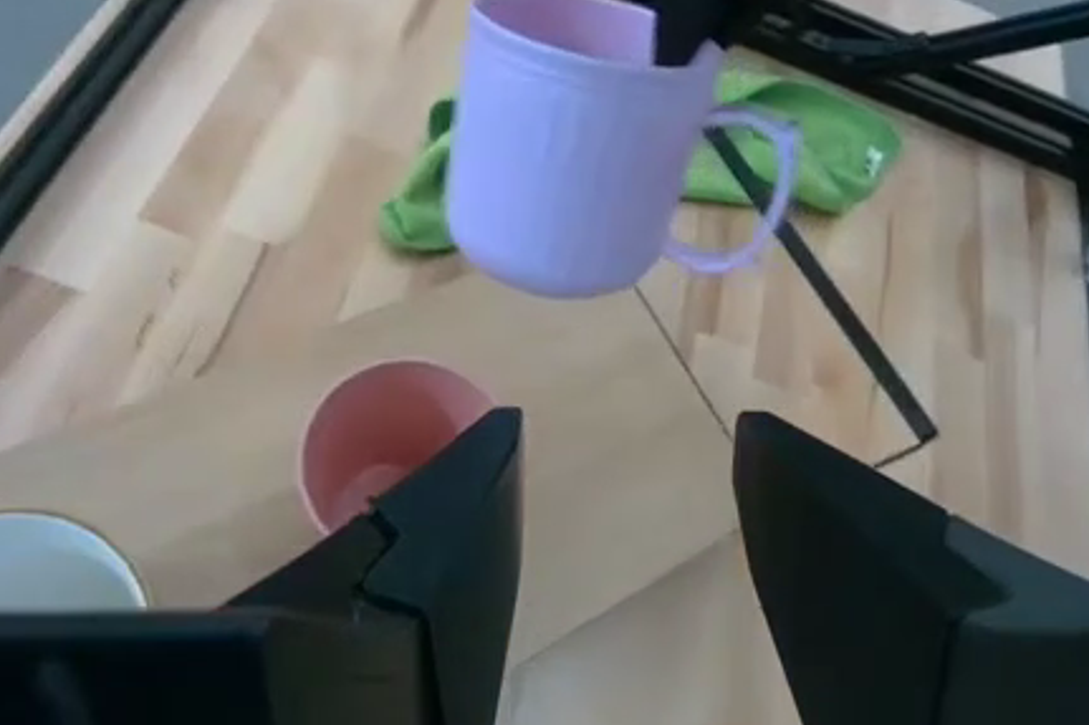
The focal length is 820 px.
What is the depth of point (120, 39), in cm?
53.1
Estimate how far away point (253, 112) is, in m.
0.541
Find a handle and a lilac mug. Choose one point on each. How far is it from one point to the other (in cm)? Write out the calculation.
Handle: pixel (741, 195), depth ≈ 60.5 cm
Lilac mug: pixel (564, 142), depth ≈ 25.3 cm
Gap in the image plane ≈ 13.7 cm
Depth gap = 60.5 - 25.3 = 35.2 cm
Distance = √(gap in the image plane² + depth gap²) = √(13.7² + 35.2²) = 37.8 cm
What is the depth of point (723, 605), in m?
0.466
